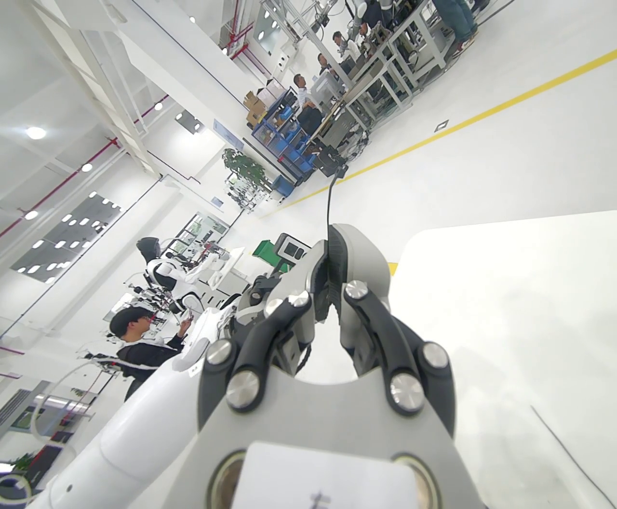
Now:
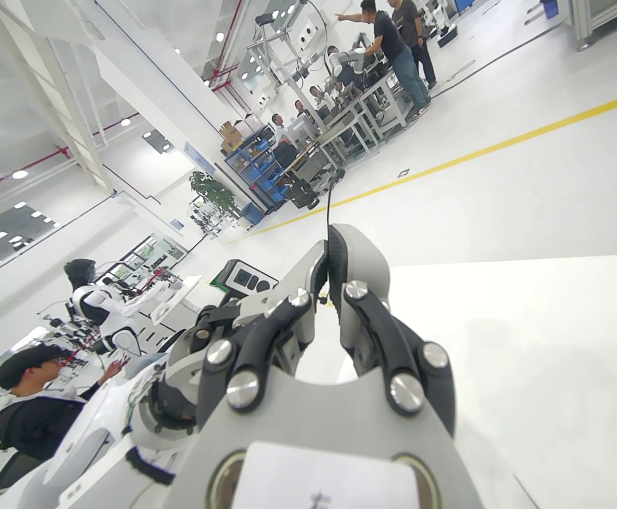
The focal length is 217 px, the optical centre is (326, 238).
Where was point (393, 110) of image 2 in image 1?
[429, 49]
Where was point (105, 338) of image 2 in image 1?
[176, 301]
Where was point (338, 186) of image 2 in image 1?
[367, 149]
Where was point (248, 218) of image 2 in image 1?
[280, 191]
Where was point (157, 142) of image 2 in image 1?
[188, 123]
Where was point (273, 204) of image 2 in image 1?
[302, 175]
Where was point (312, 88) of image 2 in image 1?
[336, 35]
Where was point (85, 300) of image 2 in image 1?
[156, 270]
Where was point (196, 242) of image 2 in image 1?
[236, 217]
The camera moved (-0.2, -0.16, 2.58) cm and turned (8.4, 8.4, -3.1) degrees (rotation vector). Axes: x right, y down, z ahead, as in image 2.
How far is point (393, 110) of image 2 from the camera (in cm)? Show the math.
Same point in image 1: (429, 49)
Lens distortion: small
Corrected for the turn = (429, 49) rotated by (-8.4, -8.4, 3.1) degrees = (392, 111)
Disparity in x = 392 - 393 = -1 px, too small to triangulate
Depth ≈ 338.4 cm
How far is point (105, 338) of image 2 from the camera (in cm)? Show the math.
Same point in image 1: (176, 301)
Lens distortion: small
Corrected for the turn = (176, 301) rotated by (-8.4, -8.4, 3.1) degrees = (107, 337)
Disparity in x = 107 - 105 = 2 px, too small to triangulate
Depth ≈ 195.8 cm
